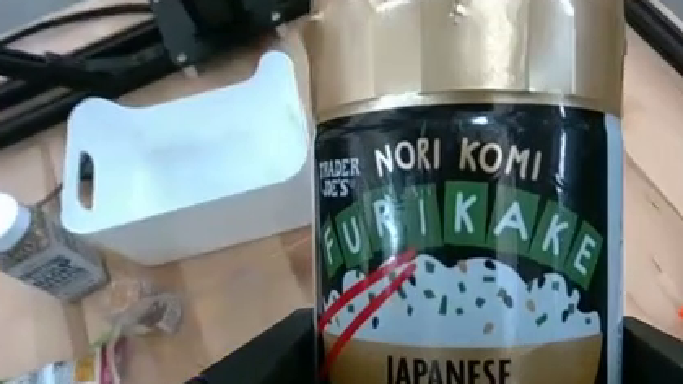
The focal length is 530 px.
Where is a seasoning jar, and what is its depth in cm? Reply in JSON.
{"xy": [7, 230], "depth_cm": 37.4}
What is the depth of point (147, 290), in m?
0.401
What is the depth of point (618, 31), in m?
0.087
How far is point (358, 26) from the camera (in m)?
0.079
